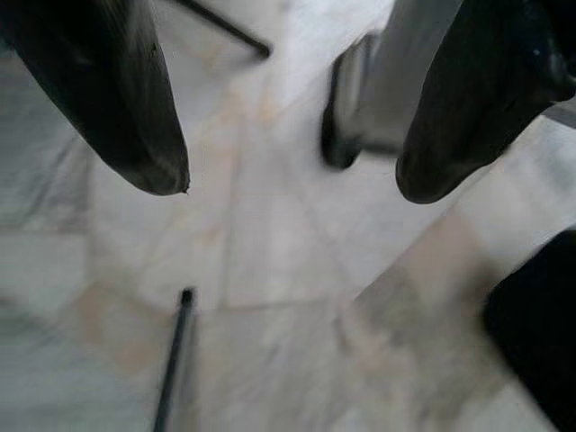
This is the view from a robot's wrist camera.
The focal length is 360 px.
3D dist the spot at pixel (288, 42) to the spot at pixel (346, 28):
10cm
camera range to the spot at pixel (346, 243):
62cm
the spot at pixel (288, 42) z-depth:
61cm
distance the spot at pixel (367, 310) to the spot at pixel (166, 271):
36cm
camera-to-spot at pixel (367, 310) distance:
63cm
